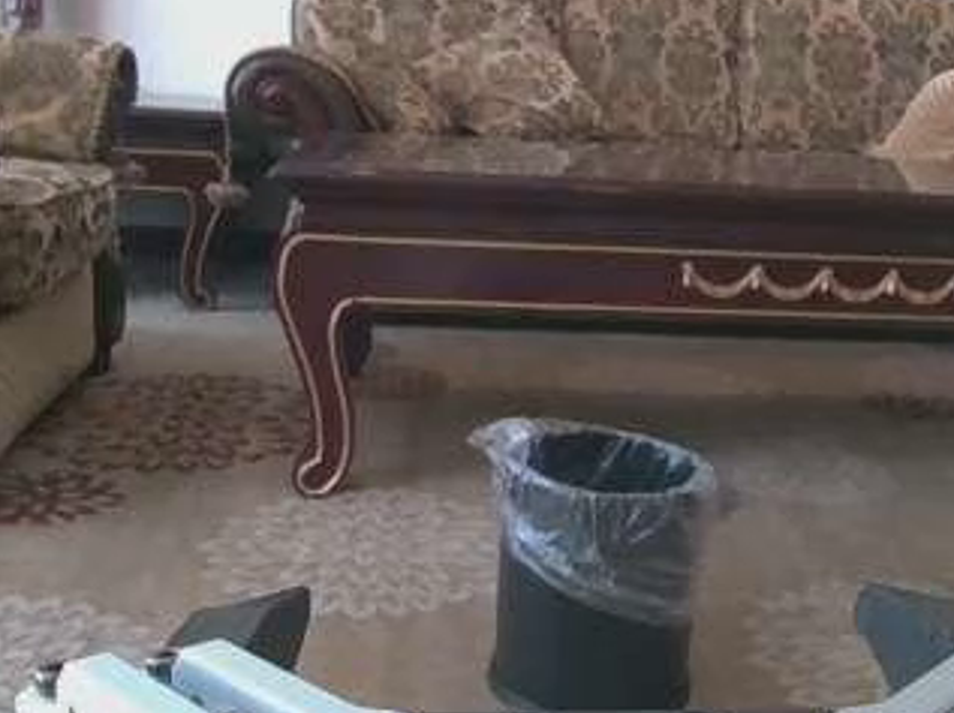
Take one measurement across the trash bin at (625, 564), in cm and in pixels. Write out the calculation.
True size ≈ 20.7 cm
Edges: (498, 564), (696, 564)
Apparent size = 696 - 498 = 198 px
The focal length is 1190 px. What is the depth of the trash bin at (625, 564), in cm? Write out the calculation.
Distance from the camera = focal length * true size / apparent size = 1190 * 20.7 / 198 = 124.4 cm
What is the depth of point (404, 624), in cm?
144.7
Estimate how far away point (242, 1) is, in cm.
363.6
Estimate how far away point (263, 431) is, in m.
2.124
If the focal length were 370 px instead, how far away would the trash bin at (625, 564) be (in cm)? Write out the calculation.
Distance from the camera = focal length * true size / apparent size = 370 * 20.7 / 198 = 38.7 cm
